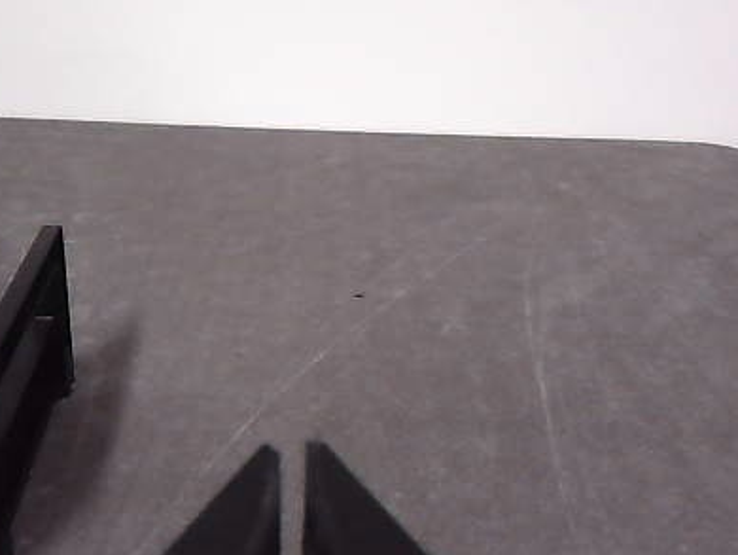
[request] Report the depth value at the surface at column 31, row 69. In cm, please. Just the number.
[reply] 68.6
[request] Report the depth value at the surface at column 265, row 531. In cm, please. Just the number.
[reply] 9.7
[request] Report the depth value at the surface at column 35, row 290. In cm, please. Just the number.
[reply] 30.5
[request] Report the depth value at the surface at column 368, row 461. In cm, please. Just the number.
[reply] 35.0
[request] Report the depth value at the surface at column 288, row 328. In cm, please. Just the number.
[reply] 43.6
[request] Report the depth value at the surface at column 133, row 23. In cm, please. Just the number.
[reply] 67.9
